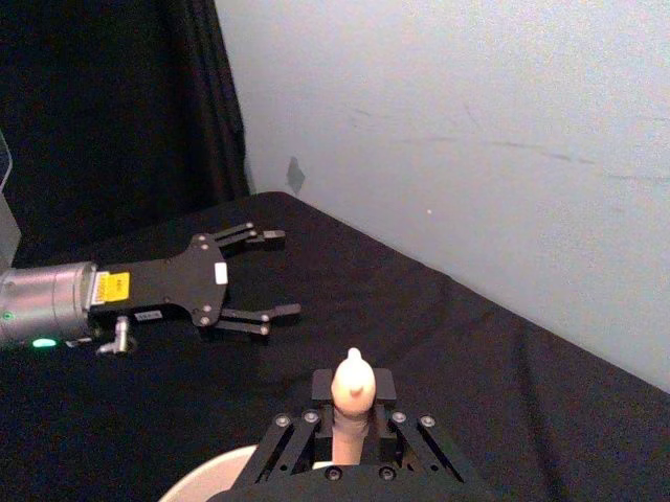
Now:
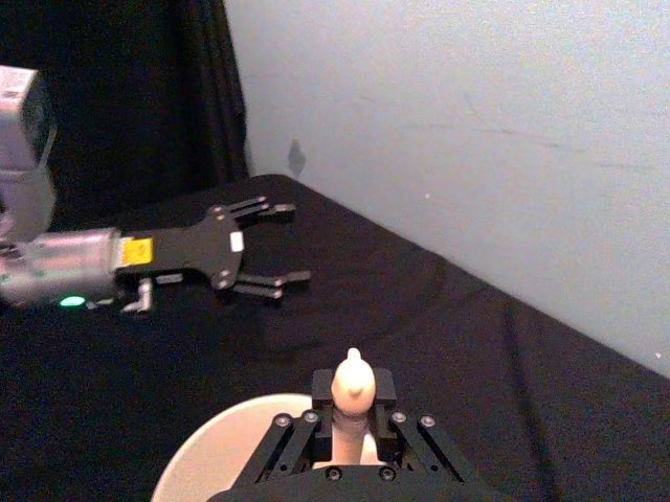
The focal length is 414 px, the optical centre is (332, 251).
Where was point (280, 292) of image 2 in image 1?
[267, 327]
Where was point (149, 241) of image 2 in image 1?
[126, 275]
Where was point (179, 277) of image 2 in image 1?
[159, 314]
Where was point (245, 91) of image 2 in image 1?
[241, 108]
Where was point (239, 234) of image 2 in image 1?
[223, 265]
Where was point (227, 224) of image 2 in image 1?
[212, 254]
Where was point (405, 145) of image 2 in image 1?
[404, 160]
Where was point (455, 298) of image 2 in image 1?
[462, 321]
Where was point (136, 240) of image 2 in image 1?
[112, 274]
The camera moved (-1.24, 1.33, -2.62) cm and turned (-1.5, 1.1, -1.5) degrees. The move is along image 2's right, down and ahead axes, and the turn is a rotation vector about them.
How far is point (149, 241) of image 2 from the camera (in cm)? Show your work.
Same point in image 1: (126, 275)
Lens distortion: small
With the camera's turn undone = (126, 275) rotated by (1.5, -1.1, 1.5) degrees = (116, 259)
Parallax in x = 116 - 149 = -33 px
Pixels from centre = 116 - 332 = -216 px
Depth = (focal length * move right - pixels from centre * move ahead) / parallax = (414 * (-1.24) - (-216) * (-2.62)) / (-33) = (-513.36 - 565.92) / (-33) = -1079.28 / (-33) = 32.7 cm
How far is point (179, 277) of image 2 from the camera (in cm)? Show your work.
Same point in image 1: (159, 314)
Lens distortion: small
With the camera's turn undone = (159, 314) rotated by (1.5, -1.1, 1.5) degrees = (149, 299)
Parallax in x = 149 - 179 = -30 px
Pixels from centre = 149 - 332 = -183 px
Depth = (focal length * move right - pixels from centre * move ahead) / parallax = (414 * (-1.24) - (-183) * (-2.62)) / (-30) = (-513.36 - 479.46) / (-30) = -992.82 / (-30) = 33.1 cm
